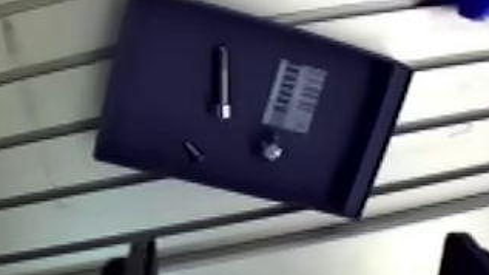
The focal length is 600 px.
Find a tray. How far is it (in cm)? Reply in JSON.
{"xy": [148, 74], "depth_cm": 42.5}
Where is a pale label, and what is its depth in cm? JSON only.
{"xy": [298, 93], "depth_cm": 43.3}
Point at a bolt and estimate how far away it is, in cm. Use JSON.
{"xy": [222, 84], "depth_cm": 41.9}
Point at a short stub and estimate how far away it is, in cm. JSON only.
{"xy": [193, 150], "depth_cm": 44.1}
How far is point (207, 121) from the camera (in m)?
0.439
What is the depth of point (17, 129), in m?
0.441
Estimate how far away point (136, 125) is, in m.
0.439
